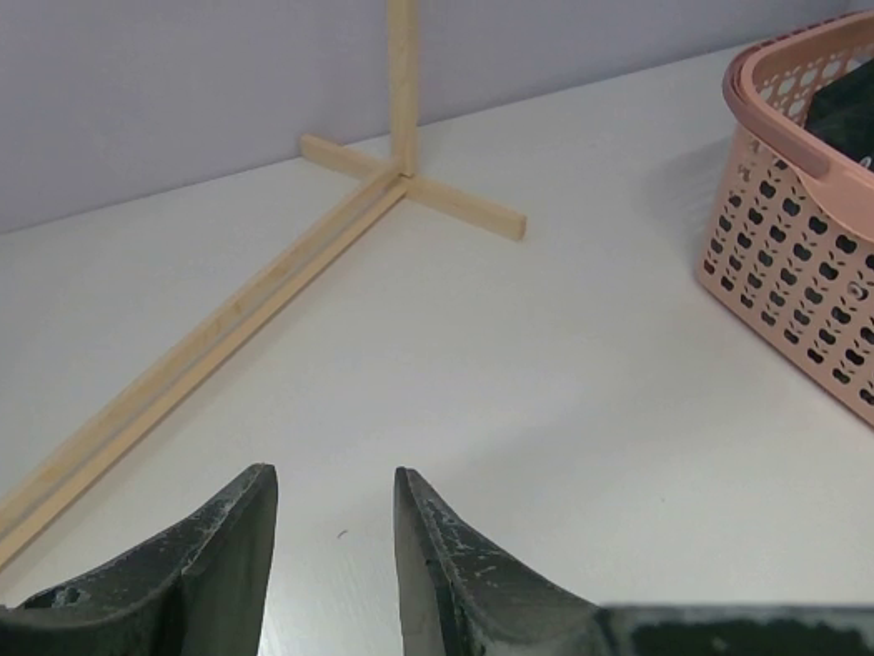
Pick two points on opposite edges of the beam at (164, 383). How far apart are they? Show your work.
Real size ≈ 3.4 cm
Endpoints: (150, 368), (179, 400)
Size in pixels = √((179 − 150)² + (400 − 368)²) = 43 px
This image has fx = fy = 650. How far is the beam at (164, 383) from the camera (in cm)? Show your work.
Depth = focal length × real size / size in pixels = 650 × 3.4 / 43 = 51.4 cm
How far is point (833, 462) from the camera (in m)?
0.45
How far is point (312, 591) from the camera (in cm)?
42.3
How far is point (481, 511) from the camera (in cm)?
44.8
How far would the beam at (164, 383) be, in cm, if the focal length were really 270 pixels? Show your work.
Depth = focal length × real size / size in pixels = 270 × 3.4 / 43 = 21.3 cm
